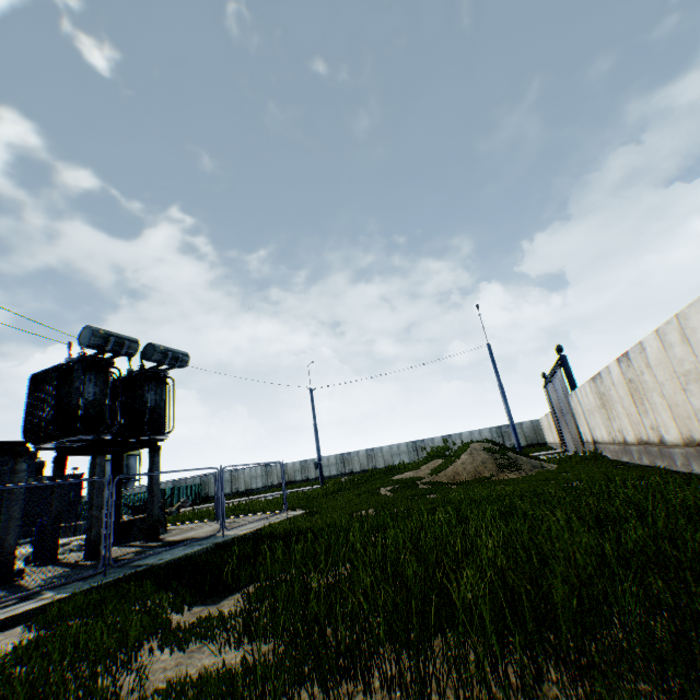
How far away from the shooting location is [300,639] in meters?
3.56

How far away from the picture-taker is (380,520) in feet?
26.2

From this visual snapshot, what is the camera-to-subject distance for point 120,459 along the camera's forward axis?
14711 millimetres

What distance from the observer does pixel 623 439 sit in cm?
1370

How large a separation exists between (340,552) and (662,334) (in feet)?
30.1

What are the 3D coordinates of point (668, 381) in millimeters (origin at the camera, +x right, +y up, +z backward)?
(8198, -802, -9000)

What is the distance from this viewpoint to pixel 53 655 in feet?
12.7

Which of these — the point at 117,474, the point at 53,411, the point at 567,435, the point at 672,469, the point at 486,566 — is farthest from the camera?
the point at 567,435

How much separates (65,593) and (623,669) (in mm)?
9227

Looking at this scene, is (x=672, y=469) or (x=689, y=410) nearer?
(x=689, y=410)

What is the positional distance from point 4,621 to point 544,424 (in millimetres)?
42731

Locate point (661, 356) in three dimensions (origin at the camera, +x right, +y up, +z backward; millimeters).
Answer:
(8022, -155, -9023)

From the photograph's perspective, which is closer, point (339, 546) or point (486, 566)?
point (486, 566)

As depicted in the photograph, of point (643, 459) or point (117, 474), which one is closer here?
point (643, 459)

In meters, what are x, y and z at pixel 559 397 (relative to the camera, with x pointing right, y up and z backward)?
(15.40, -3.50, -25.73)

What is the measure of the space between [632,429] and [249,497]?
3502 centimetres

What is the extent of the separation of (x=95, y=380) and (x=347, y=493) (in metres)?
11.5

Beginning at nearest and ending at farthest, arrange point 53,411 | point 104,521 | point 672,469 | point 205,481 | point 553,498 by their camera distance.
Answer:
1. point 553,498
2. point 104,521
3. point 672,469
4. point 53,411
5. point 205,481

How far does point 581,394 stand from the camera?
18375 millimetres

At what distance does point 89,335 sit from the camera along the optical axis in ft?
39.9

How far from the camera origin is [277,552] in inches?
260

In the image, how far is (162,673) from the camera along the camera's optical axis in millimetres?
3584

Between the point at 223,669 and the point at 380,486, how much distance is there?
43.4 ft
